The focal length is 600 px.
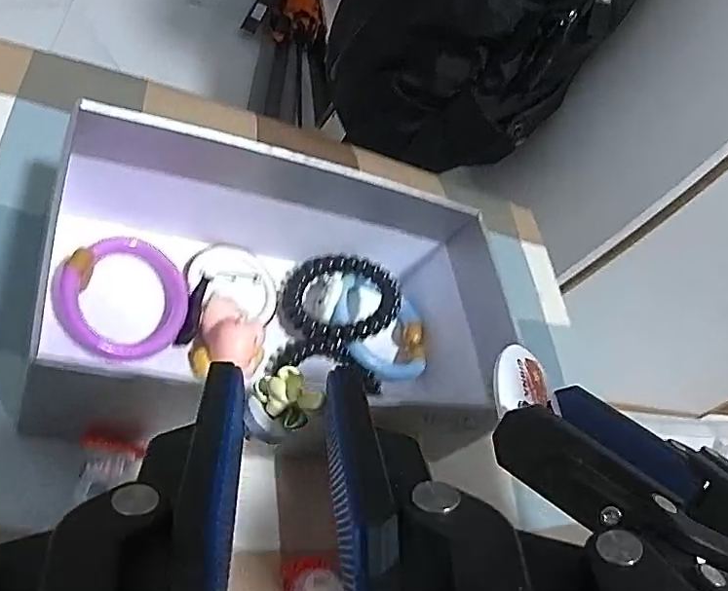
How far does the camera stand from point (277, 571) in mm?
200

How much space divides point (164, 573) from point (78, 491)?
4.82 inches

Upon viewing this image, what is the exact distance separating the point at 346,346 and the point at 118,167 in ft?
0.382

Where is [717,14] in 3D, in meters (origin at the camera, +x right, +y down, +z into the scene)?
(0.301, -0.217, 0.392)

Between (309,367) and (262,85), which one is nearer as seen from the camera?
(309,367)

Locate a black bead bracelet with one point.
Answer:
(340, 292)

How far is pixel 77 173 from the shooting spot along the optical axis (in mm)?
200

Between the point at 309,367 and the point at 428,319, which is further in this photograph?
the point at 428,319

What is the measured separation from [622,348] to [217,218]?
61.4 cm

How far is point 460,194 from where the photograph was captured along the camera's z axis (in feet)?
1.267

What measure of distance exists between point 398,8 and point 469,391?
400mm

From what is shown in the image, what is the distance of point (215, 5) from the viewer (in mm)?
1076

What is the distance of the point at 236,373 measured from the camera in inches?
4.40

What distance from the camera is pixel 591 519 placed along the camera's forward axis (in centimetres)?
13.1

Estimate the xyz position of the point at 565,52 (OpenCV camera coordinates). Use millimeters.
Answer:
(178, -202, 464)

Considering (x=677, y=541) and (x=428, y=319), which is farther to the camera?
(x=428, y=319)

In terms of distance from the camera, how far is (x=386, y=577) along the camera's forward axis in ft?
0.238

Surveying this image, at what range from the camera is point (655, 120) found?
0.449 m

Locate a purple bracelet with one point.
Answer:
(117, 297)

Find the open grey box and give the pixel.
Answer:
[108,401]

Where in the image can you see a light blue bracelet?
[391, 355]
